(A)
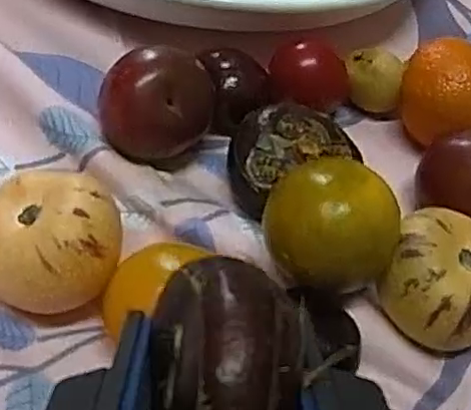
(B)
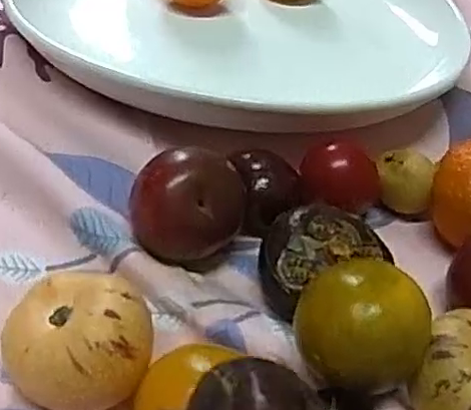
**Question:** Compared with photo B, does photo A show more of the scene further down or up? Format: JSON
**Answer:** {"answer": "down"}

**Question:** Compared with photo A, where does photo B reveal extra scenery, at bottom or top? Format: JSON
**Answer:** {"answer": "top"}

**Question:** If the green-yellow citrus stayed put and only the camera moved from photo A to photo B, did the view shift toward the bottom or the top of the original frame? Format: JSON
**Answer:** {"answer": "the top"}

